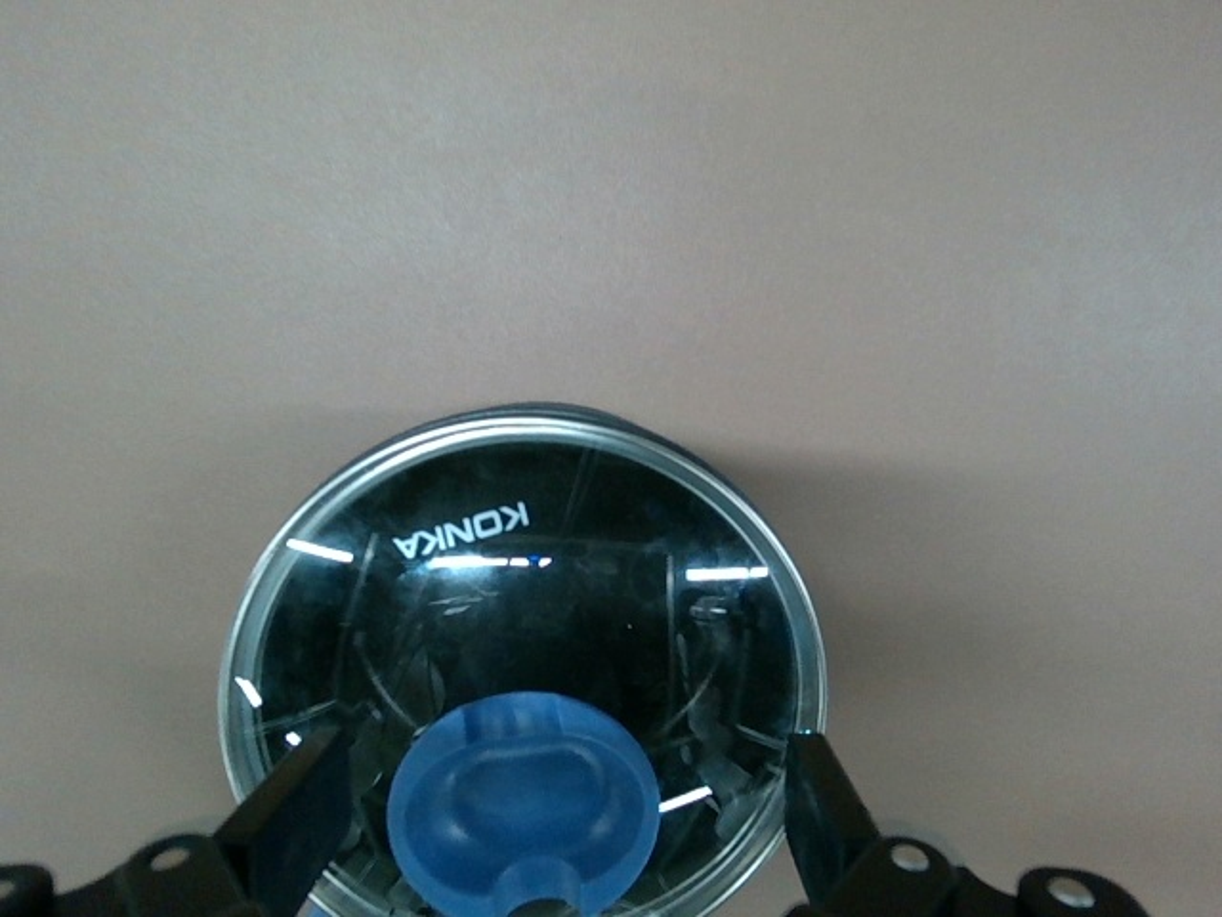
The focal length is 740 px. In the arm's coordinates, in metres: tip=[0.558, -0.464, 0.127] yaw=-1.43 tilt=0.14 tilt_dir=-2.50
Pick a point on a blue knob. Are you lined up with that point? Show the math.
Blue knob: pixel (524, 803)
Spot straight below the gripper: (570, 746)
Offset right in the picture ≈ -0.011 m
Offset up in the picture ≈ -0.013 m
Picture right, in the arm's axes = (cos(yaw), sin(yaw)) = (cos(-1.43), sin(-1.43)) = (0.140, -0.990)
Picture up, in the arm's axes = (-sin(yaw), cos(yaw)) = (0.990, 0.140)
Move = offset right × picture right + offset up × picture up = -0.011 × (0.140, -0.990) + (-0.013) × (0.990, 0.140) = (-0.014, 0.009) m
Goal = tip + move = (0.558, -0.464) + (-0.014, 0.009) = (0.544, -0.455) m
Distance to move = √((-0.014)² + 0.009²) = 0.017 m
Lined up (within 0.02 m)? 0.017 < 0.02, so yes
